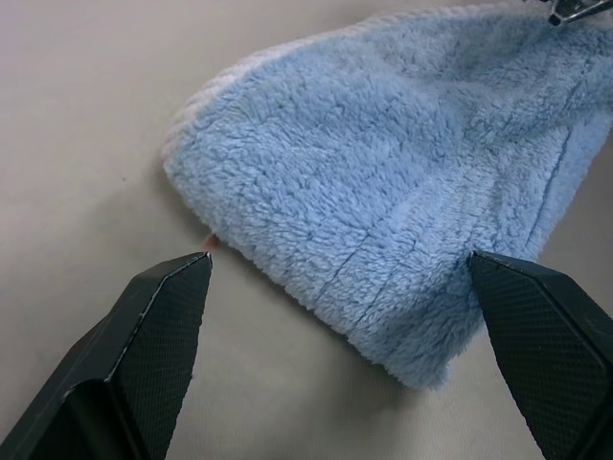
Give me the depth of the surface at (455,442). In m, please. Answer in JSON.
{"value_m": 0.099}
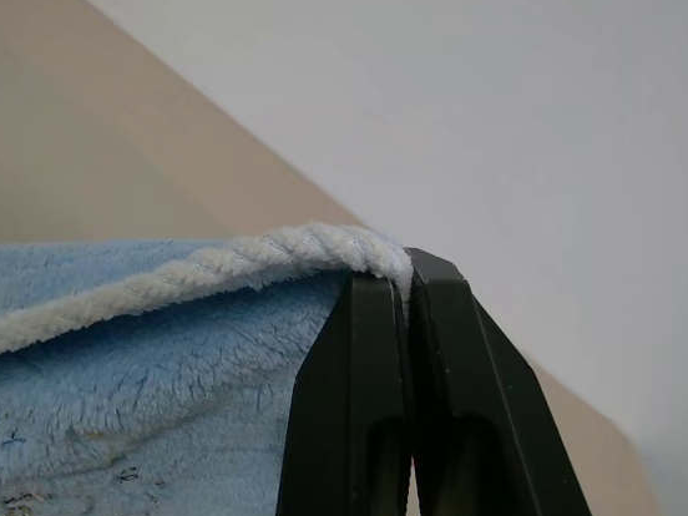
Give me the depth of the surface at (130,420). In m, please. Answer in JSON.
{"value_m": 0.096}
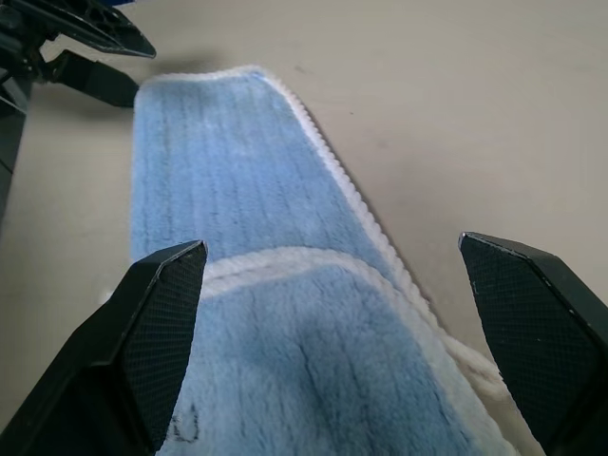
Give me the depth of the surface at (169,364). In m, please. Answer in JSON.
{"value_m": 0.074}
